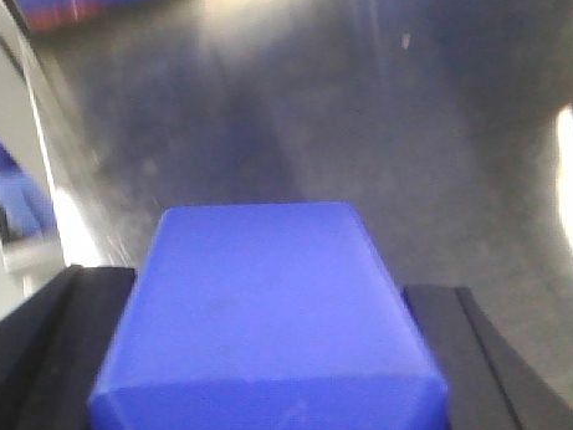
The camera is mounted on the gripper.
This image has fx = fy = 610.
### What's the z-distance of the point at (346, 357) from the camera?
about 8.0 cm

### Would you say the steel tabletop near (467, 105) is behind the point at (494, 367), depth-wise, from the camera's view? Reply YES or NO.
YES

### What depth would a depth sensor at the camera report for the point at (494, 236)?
about 37.0 cm

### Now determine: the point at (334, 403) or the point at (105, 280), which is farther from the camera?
the point at (105, 280)

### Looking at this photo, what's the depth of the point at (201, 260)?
about 10.6 cm

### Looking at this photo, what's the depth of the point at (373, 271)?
about 10.2 cm

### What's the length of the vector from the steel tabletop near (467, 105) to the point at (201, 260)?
about 34.6 cm

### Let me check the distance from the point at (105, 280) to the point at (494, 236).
about 30.1 cm

